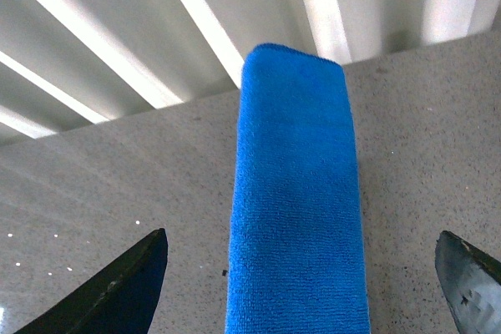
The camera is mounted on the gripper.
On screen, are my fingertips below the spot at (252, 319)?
no
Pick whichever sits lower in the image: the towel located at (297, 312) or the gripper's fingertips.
the towel located at (297, 312)
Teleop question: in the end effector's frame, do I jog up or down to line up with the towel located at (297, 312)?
down
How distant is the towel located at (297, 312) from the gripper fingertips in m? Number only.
0.136
